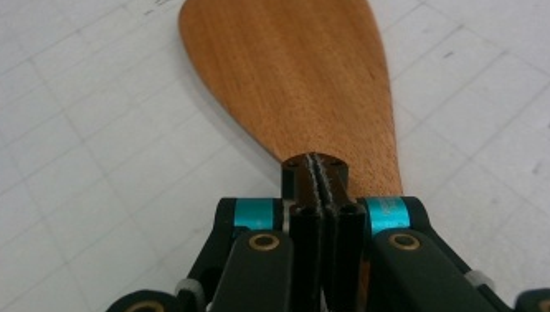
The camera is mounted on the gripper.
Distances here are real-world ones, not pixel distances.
Query: I'd like to know the distance between the spot at column 365, row 159 and the spot at column 514, row 131.
Result: Approximately 5.8 cm.
Query: How far from the camera would you say the spot at column 90, row 182 is?
Result: Approximately 12.5 cm.
Query: The spot at column 379, row 218 — depth?
Result: Approximately 7.6 cm.
